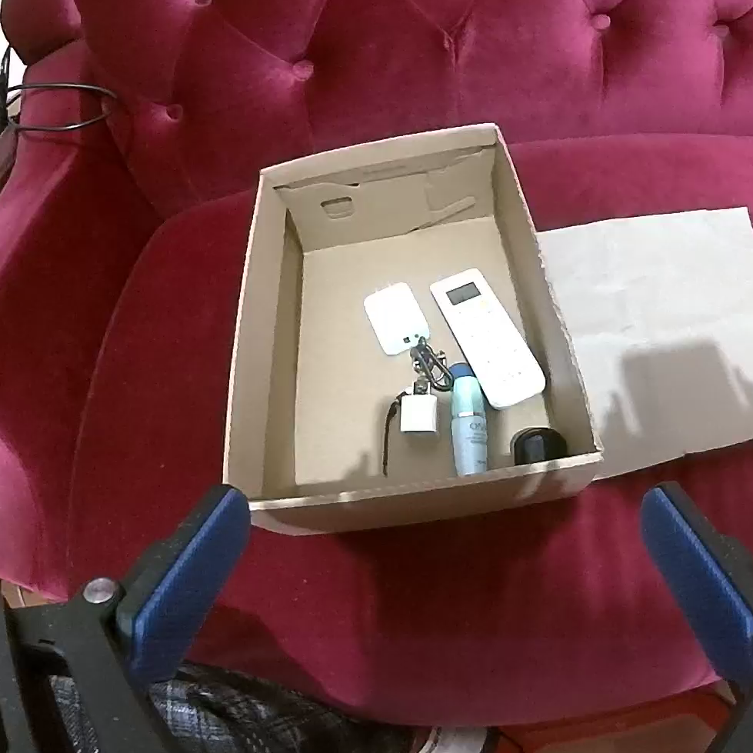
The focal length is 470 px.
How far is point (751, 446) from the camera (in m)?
0.326
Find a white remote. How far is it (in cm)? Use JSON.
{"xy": [507, 370], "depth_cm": 35.8}
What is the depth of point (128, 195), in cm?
52.2
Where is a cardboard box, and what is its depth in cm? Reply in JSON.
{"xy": [417, 210], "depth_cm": 44.6}
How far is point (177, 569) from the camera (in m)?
0.072
